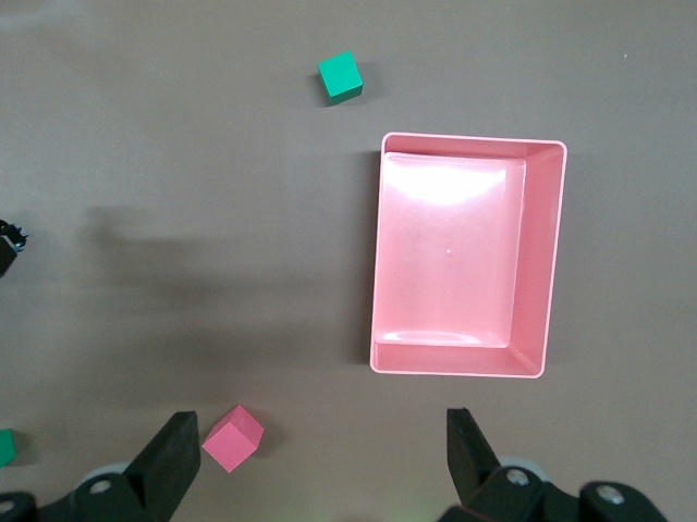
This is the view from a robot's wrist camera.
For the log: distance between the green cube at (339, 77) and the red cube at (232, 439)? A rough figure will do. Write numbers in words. Fifty-four centimetres
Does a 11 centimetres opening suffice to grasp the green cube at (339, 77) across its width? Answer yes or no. Yes
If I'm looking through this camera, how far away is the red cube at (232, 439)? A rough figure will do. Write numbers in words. Sixty-two centimetres
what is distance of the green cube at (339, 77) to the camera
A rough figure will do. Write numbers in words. Fifty-seven centimetres
